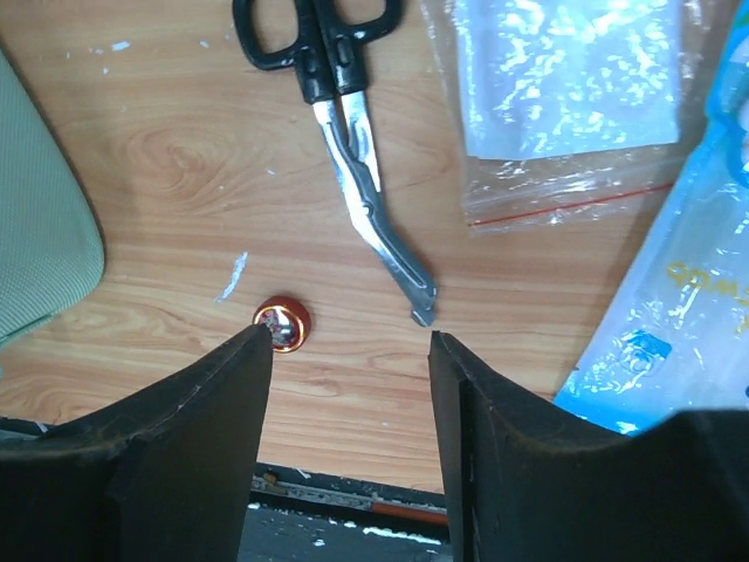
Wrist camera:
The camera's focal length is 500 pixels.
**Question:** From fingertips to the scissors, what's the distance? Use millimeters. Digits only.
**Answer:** 103

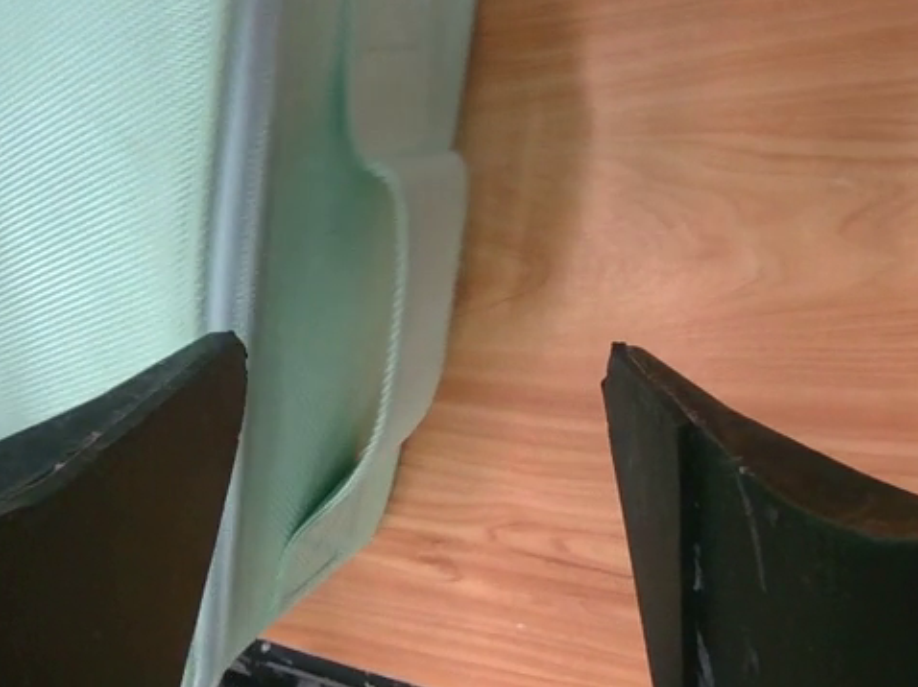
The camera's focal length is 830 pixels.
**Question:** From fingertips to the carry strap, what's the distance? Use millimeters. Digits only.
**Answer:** 55

